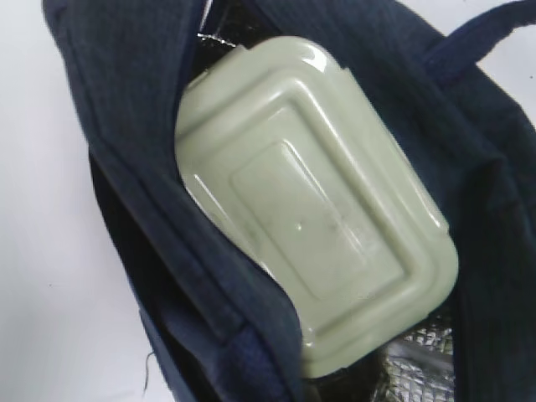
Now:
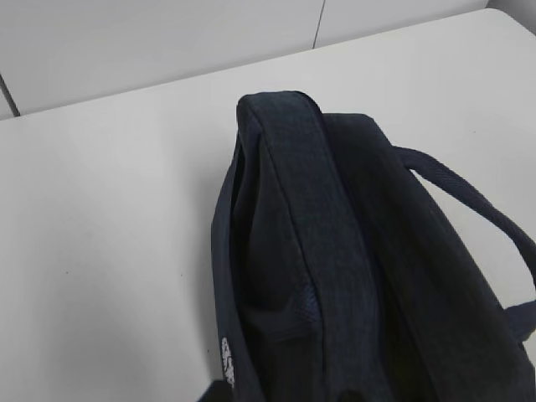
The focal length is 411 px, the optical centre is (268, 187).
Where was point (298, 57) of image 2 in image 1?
out of view
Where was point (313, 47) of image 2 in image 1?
out of view
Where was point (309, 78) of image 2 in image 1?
out of view
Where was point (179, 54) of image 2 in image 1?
out of view
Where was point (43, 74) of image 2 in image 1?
out of view
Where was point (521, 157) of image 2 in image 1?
out of view
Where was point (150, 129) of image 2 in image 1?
out of view
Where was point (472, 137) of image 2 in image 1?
out of view
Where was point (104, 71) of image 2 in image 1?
out of view
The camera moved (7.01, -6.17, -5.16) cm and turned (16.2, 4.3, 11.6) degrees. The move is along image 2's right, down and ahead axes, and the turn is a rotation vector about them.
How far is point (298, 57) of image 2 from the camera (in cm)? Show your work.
Match in image 1: out of view, so can't triangulate
Depth by eye: about 57.5 cm
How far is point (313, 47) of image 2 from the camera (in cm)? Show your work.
Match in image 1: out of view, so can't triangulate
Depth by eye: about 60.6 cm
